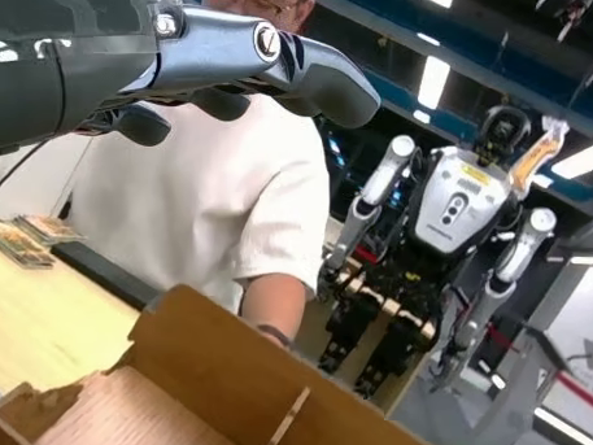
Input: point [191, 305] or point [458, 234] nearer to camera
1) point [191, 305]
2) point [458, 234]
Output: 1
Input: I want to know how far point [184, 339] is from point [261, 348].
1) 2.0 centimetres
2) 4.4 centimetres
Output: 2
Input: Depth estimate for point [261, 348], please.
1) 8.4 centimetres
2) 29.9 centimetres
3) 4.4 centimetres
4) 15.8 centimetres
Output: 2
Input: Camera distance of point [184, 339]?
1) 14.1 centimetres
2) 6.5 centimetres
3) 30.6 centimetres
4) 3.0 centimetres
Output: 3
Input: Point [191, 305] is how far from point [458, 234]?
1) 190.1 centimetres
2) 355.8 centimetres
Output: 1
